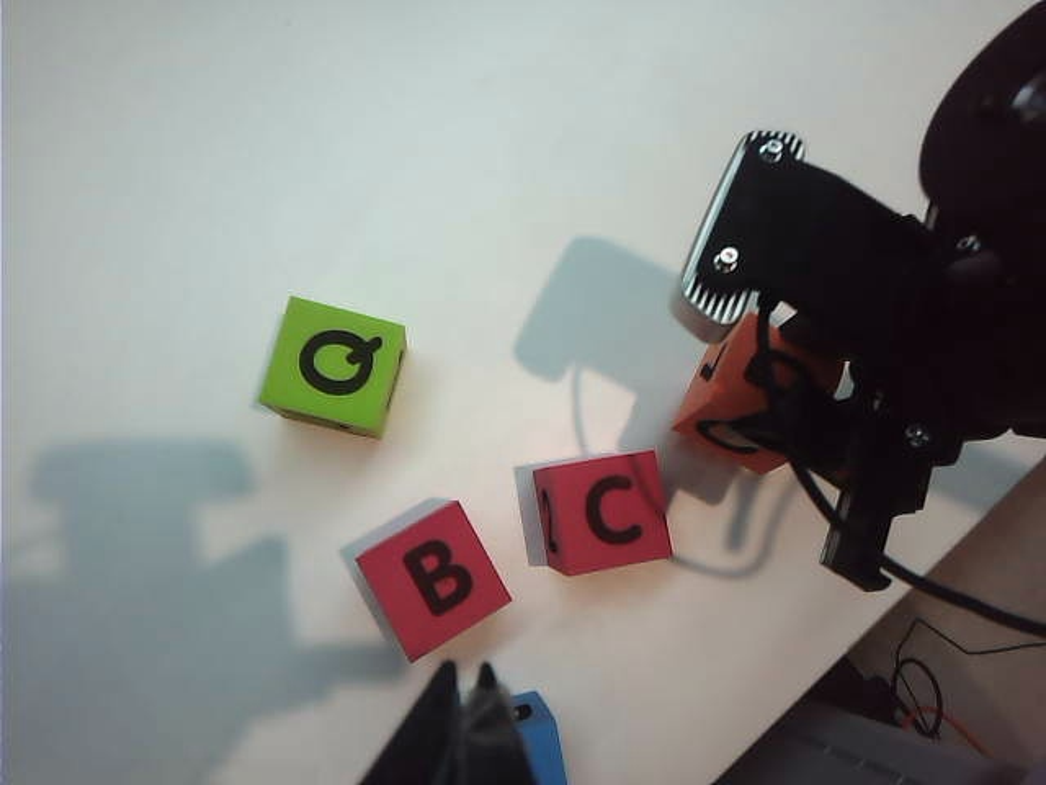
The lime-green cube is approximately 0.055 meters in width.
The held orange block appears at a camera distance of 0.323 meters.
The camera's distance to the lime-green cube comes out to 0.328 meters.
